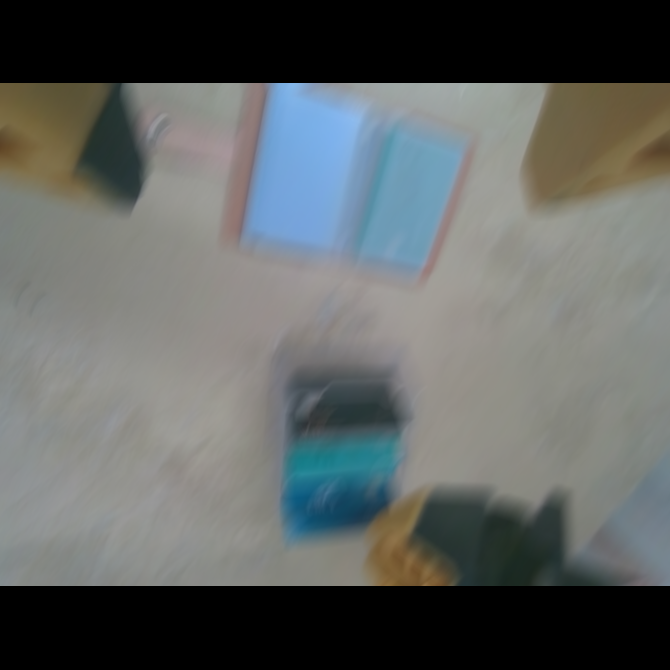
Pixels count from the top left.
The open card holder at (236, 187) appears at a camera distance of 10.3 inches.
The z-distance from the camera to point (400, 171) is 11.0 inches.
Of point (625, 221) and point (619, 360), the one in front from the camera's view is point (625, 221).
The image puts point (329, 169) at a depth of 10.5 inches.
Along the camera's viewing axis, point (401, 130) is 10.5 inches out.
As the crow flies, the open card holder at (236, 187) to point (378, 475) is 9.2 inches.
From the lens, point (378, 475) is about 12.7 inches away.
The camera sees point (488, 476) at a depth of 18.2 inches.
